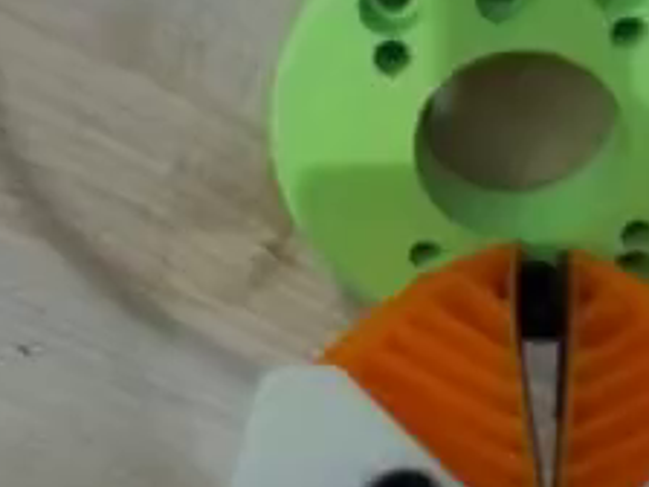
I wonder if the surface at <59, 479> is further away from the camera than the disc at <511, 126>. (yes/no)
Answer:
Yes
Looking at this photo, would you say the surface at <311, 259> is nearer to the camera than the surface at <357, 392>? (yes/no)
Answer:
No
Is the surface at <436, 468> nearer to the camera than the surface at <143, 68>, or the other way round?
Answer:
surface at <436, 468>
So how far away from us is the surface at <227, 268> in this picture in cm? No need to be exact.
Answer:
23
